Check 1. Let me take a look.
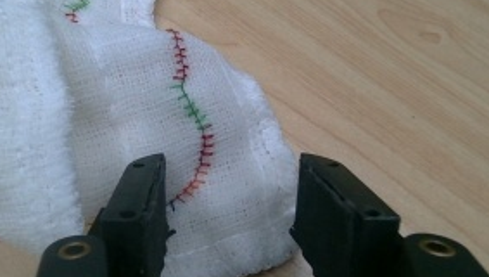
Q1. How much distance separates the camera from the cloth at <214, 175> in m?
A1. 0.097

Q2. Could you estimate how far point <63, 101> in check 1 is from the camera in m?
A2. 0.083

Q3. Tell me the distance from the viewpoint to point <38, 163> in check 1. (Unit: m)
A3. 0.079

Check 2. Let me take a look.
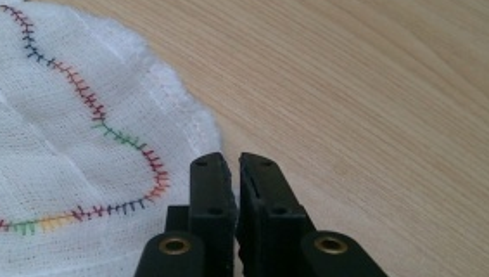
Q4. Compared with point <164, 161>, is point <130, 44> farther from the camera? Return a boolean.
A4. True

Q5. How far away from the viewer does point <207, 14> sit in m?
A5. 0.171

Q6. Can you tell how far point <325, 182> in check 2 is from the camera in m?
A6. 0.143

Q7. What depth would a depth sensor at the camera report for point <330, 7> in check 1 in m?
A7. 0.167

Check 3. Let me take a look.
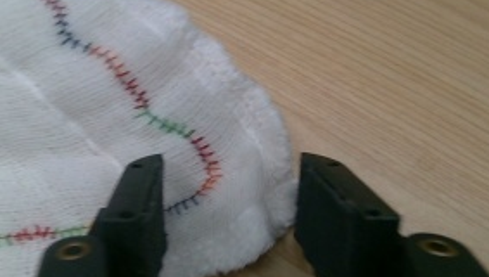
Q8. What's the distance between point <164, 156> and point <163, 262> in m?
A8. 0.027

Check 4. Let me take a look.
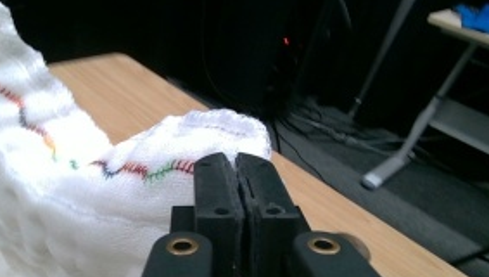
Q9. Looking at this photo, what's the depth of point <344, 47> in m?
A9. 2.088

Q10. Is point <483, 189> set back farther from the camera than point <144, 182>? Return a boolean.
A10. True

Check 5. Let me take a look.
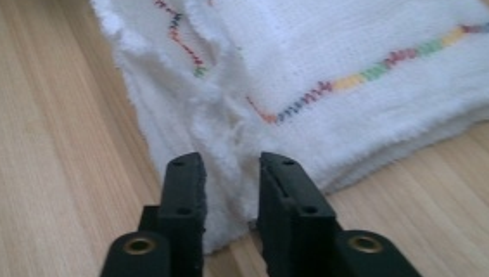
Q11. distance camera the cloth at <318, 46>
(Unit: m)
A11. 0.140

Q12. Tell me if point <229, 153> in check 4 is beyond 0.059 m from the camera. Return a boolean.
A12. True

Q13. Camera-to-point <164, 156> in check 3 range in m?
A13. 0.097

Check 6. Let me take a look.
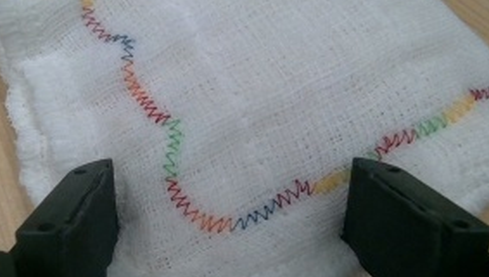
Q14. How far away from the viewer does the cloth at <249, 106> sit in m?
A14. 0.097

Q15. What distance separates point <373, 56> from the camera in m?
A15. 0.103

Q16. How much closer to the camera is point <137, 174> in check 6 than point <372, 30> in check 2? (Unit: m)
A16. 0.092

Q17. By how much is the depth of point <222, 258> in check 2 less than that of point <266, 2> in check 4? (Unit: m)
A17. 1.292

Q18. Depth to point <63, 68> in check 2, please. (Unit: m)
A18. 0.128

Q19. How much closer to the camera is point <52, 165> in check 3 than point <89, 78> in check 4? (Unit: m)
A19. 0.507

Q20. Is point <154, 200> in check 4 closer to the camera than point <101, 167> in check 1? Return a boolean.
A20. False

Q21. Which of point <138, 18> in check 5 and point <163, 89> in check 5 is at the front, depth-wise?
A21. point <163, 89> in check 5

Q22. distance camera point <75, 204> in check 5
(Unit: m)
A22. 0.131

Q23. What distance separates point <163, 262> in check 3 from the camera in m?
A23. 0.087

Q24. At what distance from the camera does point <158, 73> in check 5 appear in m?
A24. 0.122

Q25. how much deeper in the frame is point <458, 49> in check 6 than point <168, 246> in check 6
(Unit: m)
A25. 0.023

